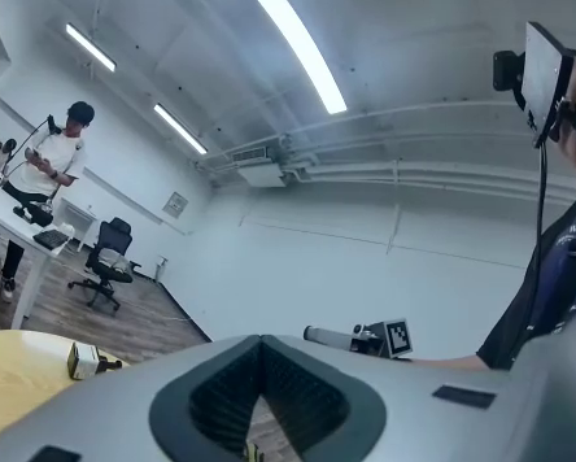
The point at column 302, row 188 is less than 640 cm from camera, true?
yes

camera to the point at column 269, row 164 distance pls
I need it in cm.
313.4 cm, roughly.

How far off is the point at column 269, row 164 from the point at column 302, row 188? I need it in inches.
30.0 in

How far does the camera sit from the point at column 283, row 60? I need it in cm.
Its depth is about 206.5 cm.

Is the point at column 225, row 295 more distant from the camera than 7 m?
no

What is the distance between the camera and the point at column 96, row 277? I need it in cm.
Depth: 206.5 cm.

